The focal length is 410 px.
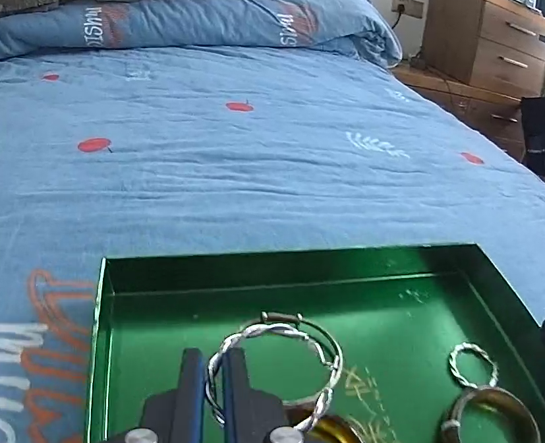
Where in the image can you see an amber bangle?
(490, 442)

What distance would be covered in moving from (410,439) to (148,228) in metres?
0.261

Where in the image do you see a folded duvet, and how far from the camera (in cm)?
(154, 20), 98.1 cm

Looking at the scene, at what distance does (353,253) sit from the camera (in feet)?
0.964

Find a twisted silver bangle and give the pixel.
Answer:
(246,336)

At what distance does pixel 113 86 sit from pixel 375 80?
0.638 m

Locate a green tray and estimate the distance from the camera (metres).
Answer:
(286, 264), 0.283 metres

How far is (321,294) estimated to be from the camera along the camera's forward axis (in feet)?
0.958

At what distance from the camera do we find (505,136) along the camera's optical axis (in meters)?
1.661

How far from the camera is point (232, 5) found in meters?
1.044

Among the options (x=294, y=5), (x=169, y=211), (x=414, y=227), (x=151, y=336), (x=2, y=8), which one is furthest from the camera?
(x=294, y=5)

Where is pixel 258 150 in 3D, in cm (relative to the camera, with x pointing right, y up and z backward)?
(-1.6, 8.8, -49.7)

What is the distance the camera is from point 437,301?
0.303 meters

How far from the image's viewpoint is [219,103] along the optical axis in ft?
2.101

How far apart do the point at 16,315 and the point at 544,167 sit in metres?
1.813

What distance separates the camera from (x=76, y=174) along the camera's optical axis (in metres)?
0.398

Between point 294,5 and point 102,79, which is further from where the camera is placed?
point 294,5

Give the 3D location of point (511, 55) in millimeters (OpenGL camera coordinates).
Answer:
(1071, 733, -1447)

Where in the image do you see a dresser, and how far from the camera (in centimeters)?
[484,39], 139.1 centimeters

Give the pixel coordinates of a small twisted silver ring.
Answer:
[474, 366]

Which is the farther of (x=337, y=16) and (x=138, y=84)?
(x=337, y=16)

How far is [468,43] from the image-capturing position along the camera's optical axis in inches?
57.47

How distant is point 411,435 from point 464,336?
0.104 meters
